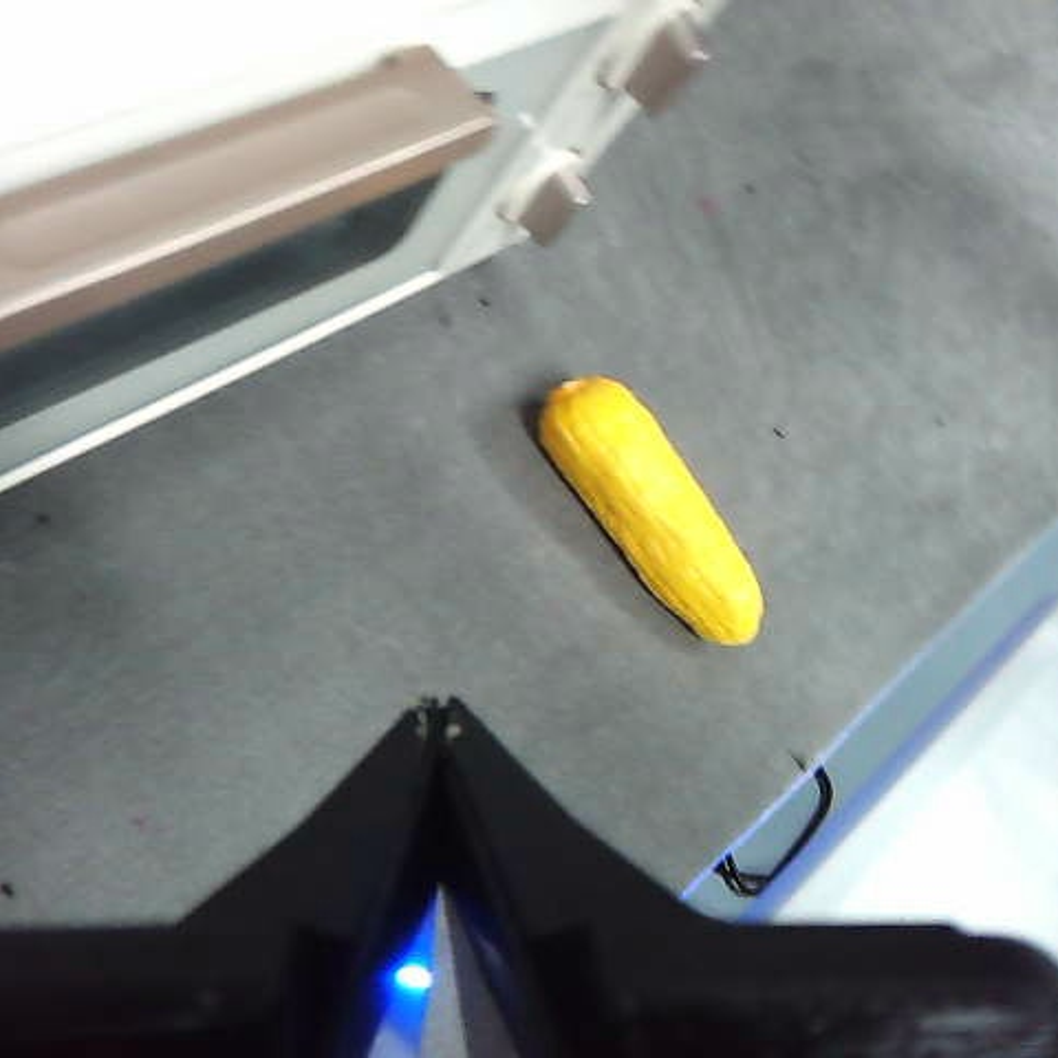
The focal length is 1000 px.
gripper aperture needed for the corn? Answer in m. 0.043
What's the distance between the corn located at (649, 510) and the table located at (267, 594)? Answer in m. 0.160
